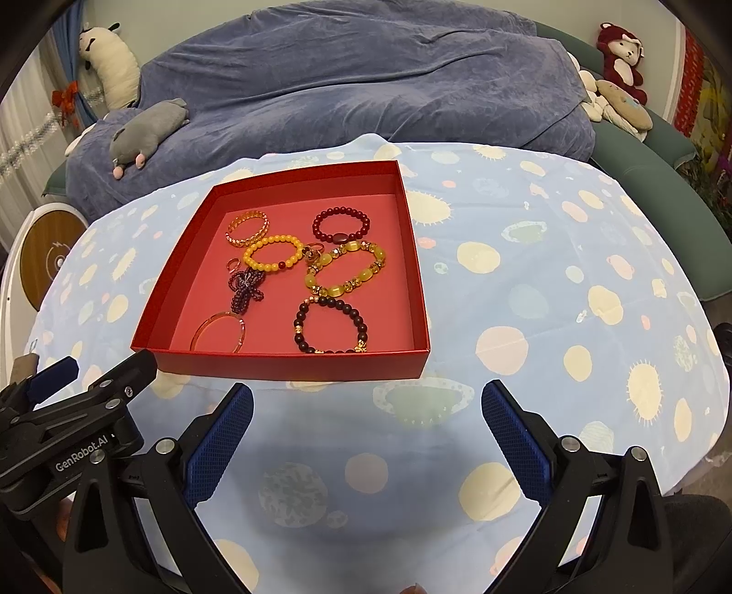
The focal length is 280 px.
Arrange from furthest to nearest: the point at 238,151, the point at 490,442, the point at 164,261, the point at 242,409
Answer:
the point at 238,151
the point at 164,261
the point at 490,442
the point at 242,409

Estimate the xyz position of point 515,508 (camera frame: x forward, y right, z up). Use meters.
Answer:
(0.142, 0.105, -0.142)

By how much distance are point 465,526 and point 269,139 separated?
97.9cm

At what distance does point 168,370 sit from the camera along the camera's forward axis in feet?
0.698

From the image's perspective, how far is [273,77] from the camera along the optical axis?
87.2cm

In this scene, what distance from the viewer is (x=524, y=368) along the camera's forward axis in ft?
0.670

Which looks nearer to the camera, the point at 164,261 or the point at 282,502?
the point at 282,502

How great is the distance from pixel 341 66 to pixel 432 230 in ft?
3.589

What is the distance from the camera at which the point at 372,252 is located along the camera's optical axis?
281 millimetres

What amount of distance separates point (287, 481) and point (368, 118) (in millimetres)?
907

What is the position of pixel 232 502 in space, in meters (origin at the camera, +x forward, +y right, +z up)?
(0.157, -0.101, -0.146)

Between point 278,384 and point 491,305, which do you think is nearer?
point 278,384

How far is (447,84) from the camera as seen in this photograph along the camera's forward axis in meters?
0.835

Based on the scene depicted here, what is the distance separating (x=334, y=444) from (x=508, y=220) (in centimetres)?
30.8

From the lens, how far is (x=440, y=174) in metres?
0.371

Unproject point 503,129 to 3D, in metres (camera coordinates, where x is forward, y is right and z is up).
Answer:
(0.740, 0.460, 0.605)

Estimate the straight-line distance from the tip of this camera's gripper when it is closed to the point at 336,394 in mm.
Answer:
85

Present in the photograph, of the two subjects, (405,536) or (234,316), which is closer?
(405,536)

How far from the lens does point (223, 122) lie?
815mm

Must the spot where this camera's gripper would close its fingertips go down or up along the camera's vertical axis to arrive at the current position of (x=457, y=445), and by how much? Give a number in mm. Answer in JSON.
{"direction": "down", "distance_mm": 61}

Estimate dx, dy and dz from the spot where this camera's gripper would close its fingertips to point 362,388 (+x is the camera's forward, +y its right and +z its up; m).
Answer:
(0.078, -0.005, -0.024)

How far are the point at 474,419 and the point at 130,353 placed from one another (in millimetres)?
347

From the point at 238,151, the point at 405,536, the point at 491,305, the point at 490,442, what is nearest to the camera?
the point at 405,536

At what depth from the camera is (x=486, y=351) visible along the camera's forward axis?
8.52 inches

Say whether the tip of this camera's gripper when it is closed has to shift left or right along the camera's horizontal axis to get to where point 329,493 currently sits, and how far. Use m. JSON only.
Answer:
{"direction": "left", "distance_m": 0.027}

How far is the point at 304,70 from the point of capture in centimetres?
86.1

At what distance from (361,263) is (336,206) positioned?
0.107 metres
